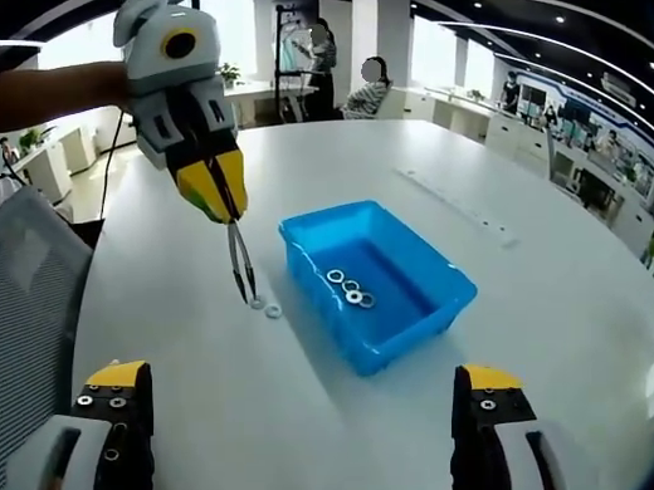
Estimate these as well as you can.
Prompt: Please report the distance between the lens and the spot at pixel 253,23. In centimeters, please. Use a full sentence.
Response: The depth of the spot at pixel 253,23 is 273.7 cm.

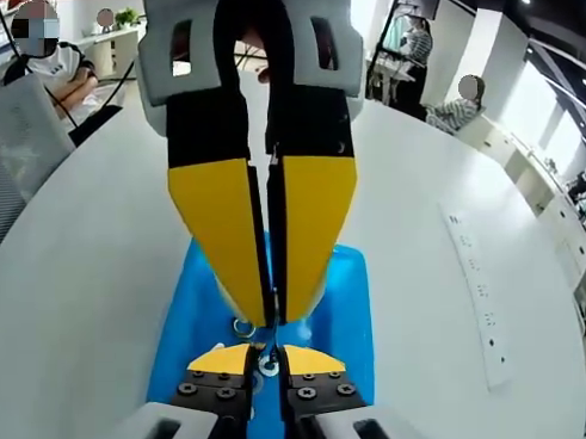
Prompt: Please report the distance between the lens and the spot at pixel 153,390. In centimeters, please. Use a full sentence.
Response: The depth of the spot at pixel 153,390 is 9.1 cm.

